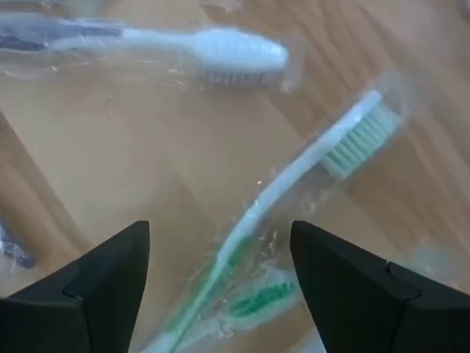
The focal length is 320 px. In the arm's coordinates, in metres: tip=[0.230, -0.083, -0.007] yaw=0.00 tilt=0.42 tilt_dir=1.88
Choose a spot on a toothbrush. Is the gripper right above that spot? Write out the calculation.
Toothbrush: at (350, 142)
Spot straight below the gripper: (226, 234)
Gap right in the image ≈ 0.043 m
Gap up in the image ≈ 0.031 m
Image right, in the arm's axes = (cos(yaw), sin(yaw)) = (cos(0.00), sin(0.00)) = (1.000, 0.000)
Image up, in the arm's axes = (-sin(yaw), cos(yaw)) = (0.000, 1.000)
Move = gap right × image right + gap up × image up = 0.043 × (1.000, 0.000) + 0.031 × (0.000, 1.000) = (0.043, 0.031) m
New position = tip + move = (0.230, -0.083) + (0.043, 0.031) = (0.273, -0.052) m
Distance to move = √(0.043² + 0.031²) = 0.053 m
Lined up (within 0.02 m)? 0.053 ≥ 0.02, so no
